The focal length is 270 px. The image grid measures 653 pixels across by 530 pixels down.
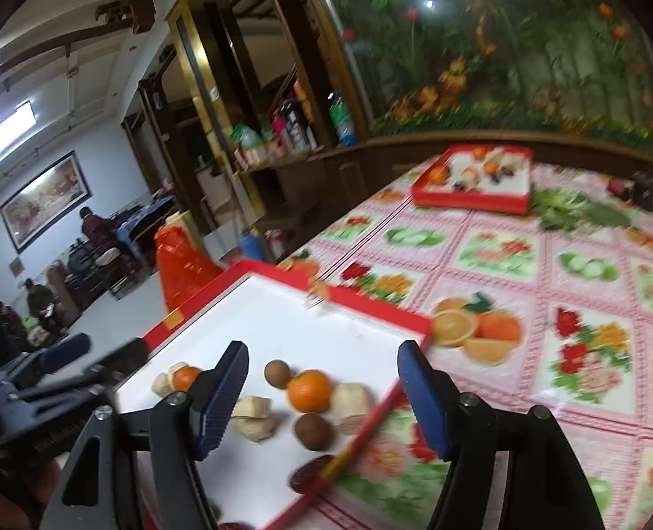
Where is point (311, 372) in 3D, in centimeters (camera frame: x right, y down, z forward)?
(-1.0, 7.3, 17.3)

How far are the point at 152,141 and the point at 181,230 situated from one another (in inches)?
154.77

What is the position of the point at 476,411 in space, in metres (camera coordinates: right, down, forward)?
(0.047, 0.045, 0.065)

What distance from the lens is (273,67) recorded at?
13.017 feet

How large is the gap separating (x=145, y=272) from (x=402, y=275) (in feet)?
12.636

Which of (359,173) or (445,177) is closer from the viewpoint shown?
(445,177)

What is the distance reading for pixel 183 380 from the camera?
0.601 feet

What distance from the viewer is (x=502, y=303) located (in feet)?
0.695

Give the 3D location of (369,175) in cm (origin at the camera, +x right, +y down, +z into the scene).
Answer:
(24.6, -50.8, 147.2)

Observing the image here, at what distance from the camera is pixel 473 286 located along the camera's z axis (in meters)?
0.245

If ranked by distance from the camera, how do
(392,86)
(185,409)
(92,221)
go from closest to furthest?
(185,409), (392,86), (92,221)

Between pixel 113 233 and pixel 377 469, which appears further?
pixel 113 233

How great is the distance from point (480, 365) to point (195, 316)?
1.035 ft

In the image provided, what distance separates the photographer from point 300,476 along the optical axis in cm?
12.1

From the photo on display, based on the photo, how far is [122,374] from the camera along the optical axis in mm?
109

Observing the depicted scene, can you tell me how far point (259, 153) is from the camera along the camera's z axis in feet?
5.924

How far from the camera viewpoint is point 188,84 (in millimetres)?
1751

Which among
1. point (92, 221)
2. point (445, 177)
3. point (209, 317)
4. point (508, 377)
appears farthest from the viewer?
point (92, 221)

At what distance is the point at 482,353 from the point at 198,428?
7.88 inches

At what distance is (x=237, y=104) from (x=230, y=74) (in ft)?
0.958

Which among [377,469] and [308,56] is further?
[308,56]

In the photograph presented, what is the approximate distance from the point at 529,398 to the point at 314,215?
1.432 meters

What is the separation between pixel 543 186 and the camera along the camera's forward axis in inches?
14.61
